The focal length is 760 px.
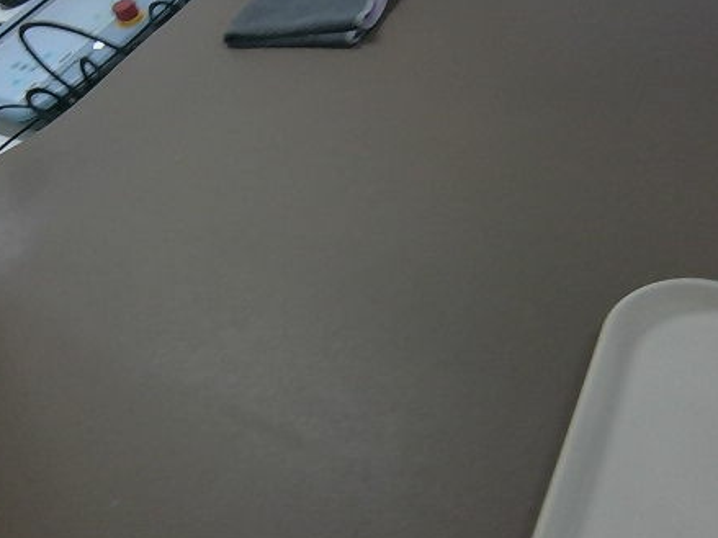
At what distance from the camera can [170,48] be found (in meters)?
0.593

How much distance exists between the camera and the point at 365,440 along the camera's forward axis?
1.059 feet

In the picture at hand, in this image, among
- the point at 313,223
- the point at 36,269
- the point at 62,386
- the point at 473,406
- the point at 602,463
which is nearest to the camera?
the point at 602,463

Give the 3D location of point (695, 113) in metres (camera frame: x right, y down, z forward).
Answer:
(0.173, -0.080, 0.397)

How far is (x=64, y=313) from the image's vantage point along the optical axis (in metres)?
0.422

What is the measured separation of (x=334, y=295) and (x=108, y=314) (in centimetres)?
12.9

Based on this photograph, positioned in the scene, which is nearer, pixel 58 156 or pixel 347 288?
pixel 347 288

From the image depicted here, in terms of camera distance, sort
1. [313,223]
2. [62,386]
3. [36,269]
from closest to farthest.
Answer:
[62,386] → [313,223] → [36,269]

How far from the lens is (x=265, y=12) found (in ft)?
1.856

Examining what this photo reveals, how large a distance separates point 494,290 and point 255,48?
11.88 inches

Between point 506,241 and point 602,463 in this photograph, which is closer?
point 602,463

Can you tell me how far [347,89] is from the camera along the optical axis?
0.493 meters

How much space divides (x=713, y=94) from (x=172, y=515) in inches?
13.32

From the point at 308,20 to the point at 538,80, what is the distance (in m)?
0.184

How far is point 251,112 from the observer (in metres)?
0.505

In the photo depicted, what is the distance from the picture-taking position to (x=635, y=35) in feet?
1.482

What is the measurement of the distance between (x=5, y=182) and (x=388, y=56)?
283mm

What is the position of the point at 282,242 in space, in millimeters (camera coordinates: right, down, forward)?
(-42, -14, 414)

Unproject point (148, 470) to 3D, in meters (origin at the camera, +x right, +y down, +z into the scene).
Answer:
(-0.094, 0.089, 0.340)

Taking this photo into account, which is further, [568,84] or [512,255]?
[568,84]

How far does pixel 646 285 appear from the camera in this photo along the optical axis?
33.7 cm

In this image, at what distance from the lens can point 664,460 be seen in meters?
0.284

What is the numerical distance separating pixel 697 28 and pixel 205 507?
0.372m
